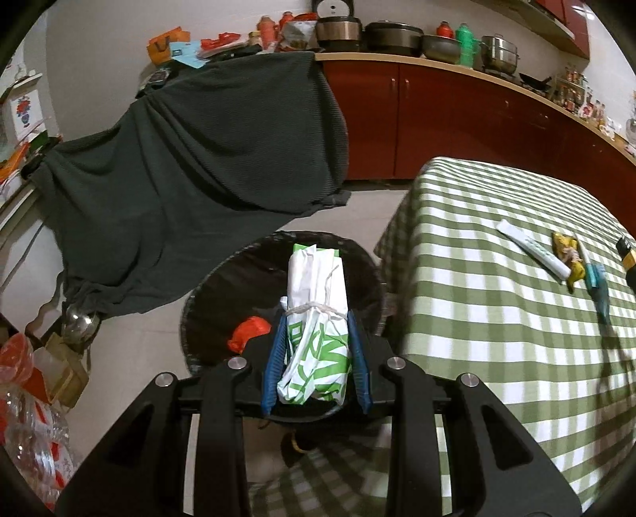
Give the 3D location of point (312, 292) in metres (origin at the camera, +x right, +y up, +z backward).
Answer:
(-0.003, -0.016, -0.109)

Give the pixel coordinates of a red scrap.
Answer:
[249,336]

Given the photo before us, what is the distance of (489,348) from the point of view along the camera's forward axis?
123 mm

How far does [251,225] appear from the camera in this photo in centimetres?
120.0

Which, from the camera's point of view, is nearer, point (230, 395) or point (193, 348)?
point (230, 395)

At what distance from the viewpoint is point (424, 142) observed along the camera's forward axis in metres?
1.126

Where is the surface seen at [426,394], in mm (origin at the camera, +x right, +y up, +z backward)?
(32, -40, -59)

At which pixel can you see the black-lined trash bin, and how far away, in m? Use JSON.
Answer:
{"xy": [207, 302], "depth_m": 0.283}

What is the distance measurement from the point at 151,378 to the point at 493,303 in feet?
3.215

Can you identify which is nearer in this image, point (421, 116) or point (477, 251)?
point (477, 251)

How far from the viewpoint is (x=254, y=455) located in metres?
0.500

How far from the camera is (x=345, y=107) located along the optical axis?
1008 mm

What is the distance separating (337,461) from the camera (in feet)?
0.596

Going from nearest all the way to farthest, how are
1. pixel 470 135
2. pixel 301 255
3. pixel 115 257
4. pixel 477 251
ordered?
pixel 301 255 < pixel 477 251 < pixel 115 257 < pixel 470 135

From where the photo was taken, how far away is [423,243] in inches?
7.64

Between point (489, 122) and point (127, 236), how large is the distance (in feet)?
6.727

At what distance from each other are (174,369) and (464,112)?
5.756ft

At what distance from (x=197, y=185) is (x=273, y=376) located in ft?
4.388

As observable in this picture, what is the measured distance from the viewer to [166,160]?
1045mm
